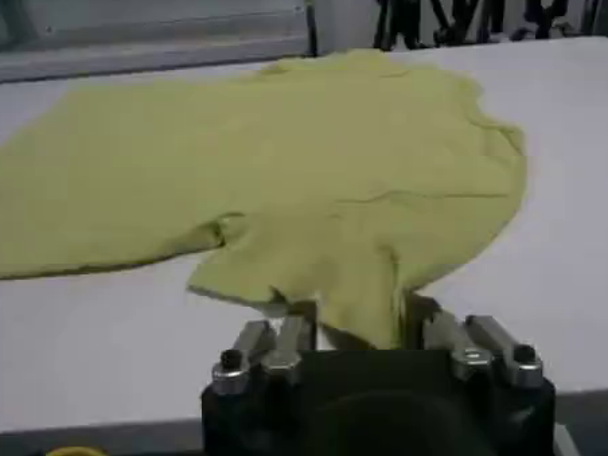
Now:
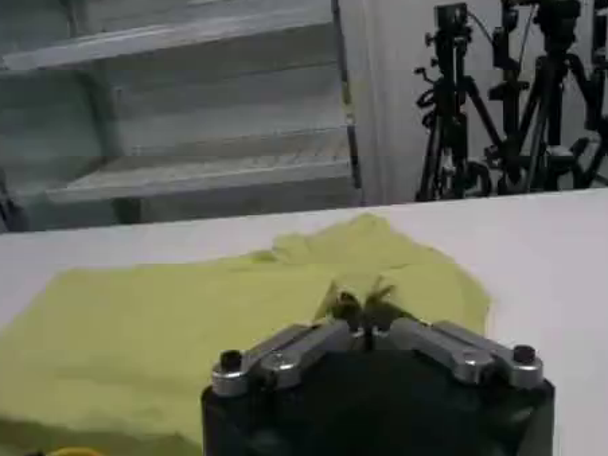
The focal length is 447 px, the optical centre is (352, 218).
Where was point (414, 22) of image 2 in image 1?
out of view
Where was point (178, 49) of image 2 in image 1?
out of view
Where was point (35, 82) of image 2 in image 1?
out of view
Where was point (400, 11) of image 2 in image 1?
out of view
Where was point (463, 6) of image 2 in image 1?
out of view
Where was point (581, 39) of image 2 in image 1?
out of view
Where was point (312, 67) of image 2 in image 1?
out of view
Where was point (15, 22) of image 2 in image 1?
out of view
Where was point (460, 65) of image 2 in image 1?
out of view
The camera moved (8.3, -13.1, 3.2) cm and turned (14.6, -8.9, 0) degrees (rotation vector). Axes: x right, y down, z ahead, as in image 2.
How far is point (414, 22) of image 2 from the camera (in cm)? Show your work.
In image 1: out of view, so can't triangulate
Estimated depth ≈ 147.4 cm
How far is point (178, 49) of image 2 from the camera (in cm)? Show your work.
In image 1: out of view, so can't triangulate
Estimated depth ≈ 142.3 cm
